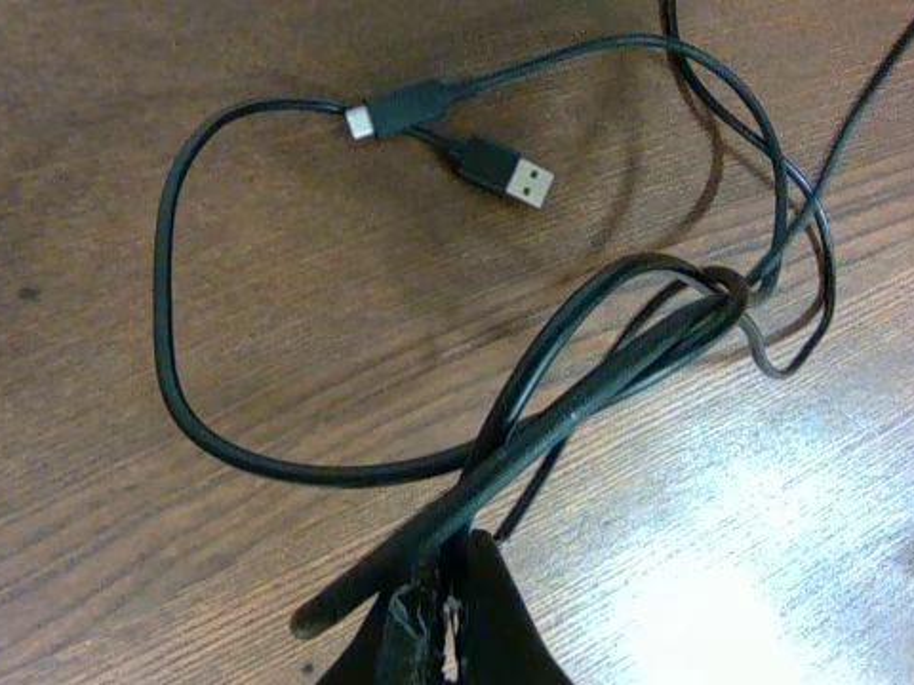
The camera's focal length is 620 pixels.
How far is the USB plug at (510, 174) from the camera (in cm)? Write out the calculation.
Physical size ≈ 3.4 cm
Edge pixels: (454, 150), (547, 190)
Apparent size = √((547 - 454)² + (190 - 150)²) = 101 px
Depth = focal length × physical size / apparent size = 620 × 3.4 / 101 = 20.9 cm
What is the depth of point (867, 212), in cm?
25.6
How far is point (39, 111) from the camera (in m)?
0.163
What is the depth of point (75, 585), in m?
0.155
